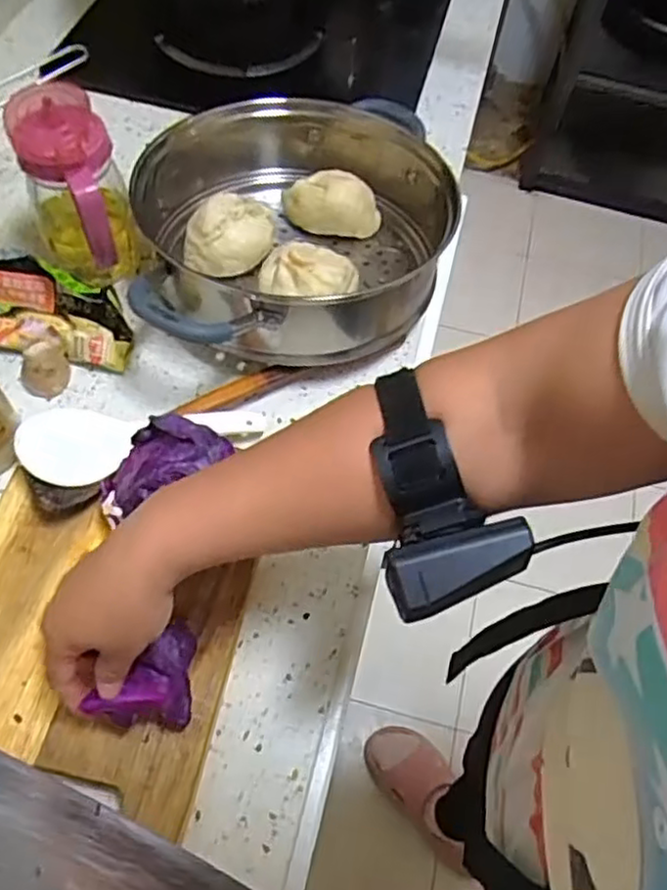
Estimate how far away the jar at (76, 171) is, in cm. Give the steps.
Edge pixels: (39, 84), (106, 286)
Actual size ≈ 18.6 cm
Apparent size = √((106 - 39)² + (286 - 84)²) = 213 px
Focal length ≈ 680 px
Depth = focal length · actual size / apparent size = 680 · 18.6 / 213 = 59.4 cm
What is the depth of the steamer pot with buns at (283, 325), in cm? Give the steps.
Edge pixels: (131, 210), (462, 210)
Actual size ≈ 31.0 cm
Apparent size = 462 - 131 = 331 px
Depth = focal length · actual size / apparent size = 680 · 31.0 / 331 = 63.7 cm
